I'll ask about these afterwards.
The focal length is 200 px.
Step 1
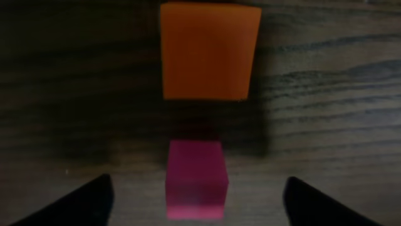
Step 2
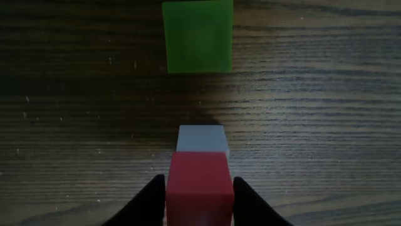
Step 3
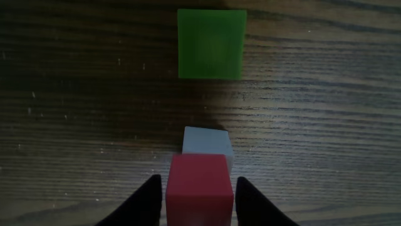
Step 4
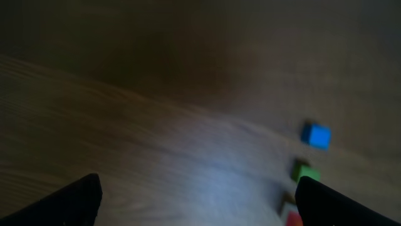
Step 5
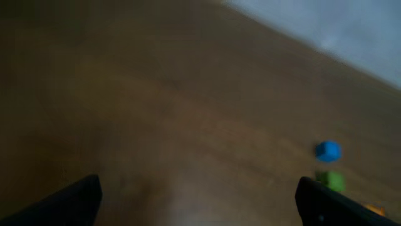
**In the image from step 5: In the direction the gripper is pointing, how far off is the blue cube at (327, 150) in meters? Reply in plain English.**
The gripper's remaining advance to be level with the blue cube at (327, 150) is 0.230 metres.

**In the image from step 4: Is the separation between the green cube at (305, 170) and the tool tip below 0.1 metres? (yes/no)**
No

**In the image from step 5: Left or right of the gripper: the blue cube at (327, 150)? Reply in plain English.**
With the gripper as reference, the blue cube at (327, 150) sits to the right.

